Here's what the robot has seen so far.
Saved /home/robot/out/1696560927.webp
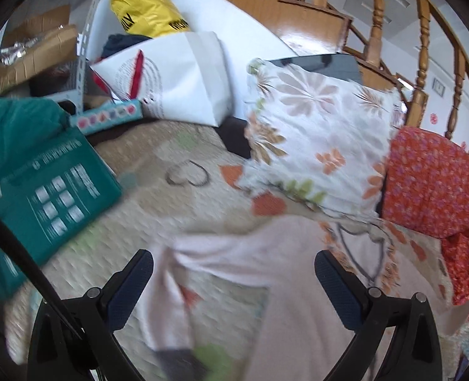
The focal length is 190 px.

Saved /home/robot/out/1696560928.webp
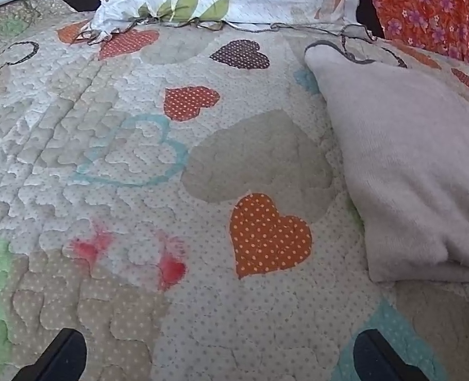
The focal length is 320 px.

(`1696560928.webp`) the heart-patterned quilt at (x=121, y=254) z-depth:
18 cm
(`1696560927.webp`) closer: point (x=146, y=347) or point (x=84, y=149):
point (x=146, y=347)
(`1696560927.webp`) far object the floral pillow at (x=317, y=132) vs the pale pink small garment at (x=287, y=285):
the floral pillow
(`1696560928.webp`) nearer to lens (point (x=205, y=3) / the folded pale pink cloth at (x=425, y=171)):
the folded pale pink cloth at (x=425, y=171)
